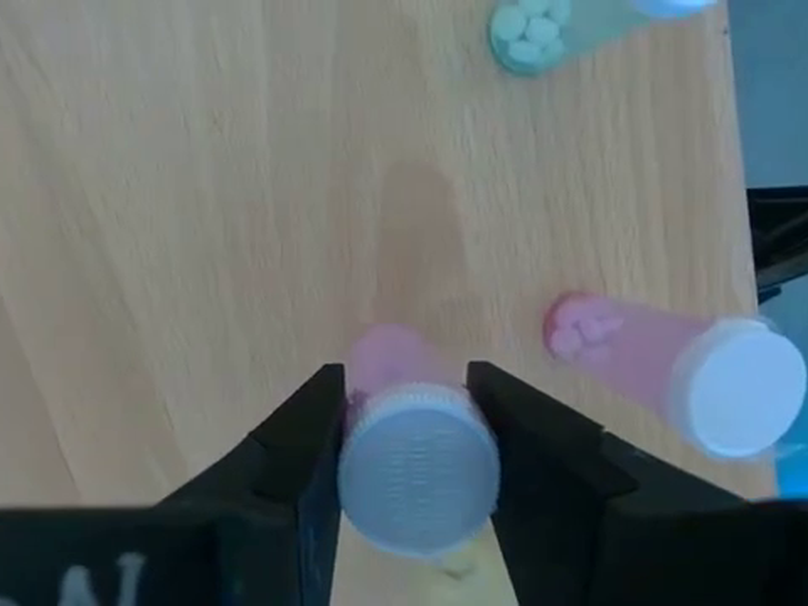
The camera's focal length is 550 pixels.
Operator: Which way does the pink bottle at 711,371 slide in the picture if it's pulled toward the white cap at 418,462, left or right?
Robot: left
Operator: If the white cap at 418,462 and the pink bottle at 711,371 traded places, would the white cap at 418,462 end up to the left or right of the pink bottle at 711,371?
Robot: right
